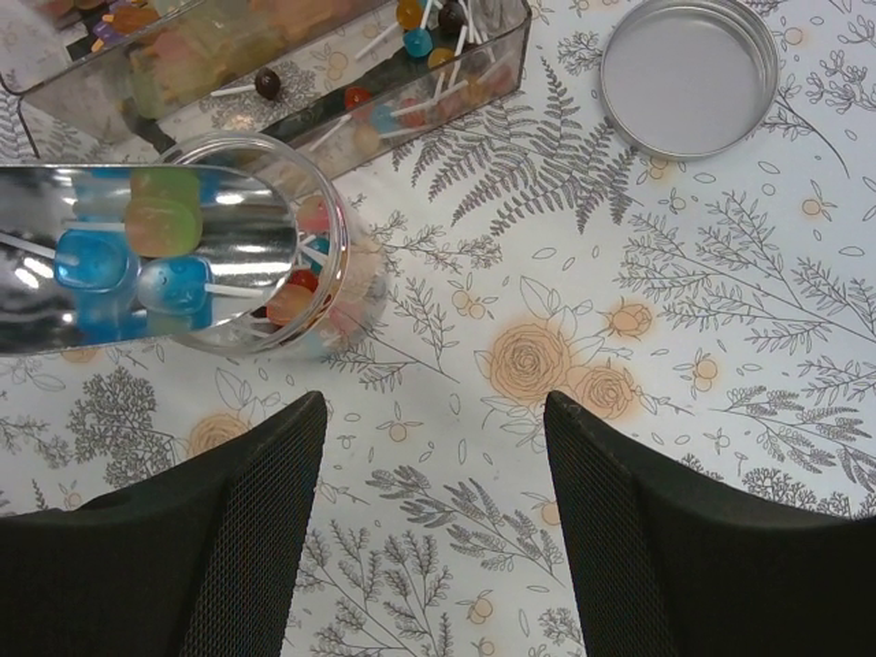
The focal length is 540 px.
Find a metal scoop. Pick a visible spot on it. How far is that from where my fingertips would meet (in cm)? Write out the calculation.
Where the fingertips would meet: pixel (433, 403), depth ≈ 14.9 cm
Metal scoop: pixel (89, 279), depth ≈ 17.3 cm
Ahead = object depth - fingertip depth = 17.3 - 14.9 = 2.4 cm
Right of the fingertips ≈ -11.2 cm
Down from the fingertips ≈ -3.7 cm
Total distance = sqrt(ahead^2 + right^2 + down^2) = sqrt(2.4^2 + (-11.2)^2 + (-3.7)^2) = 12.0 cm
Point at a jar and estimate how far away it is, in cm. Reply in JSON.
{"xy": [330, 304], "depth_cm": 19.4}
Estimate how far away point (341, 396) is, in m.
0.287
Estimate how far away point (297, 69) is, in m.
0.299
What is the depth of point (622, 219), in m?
0.277
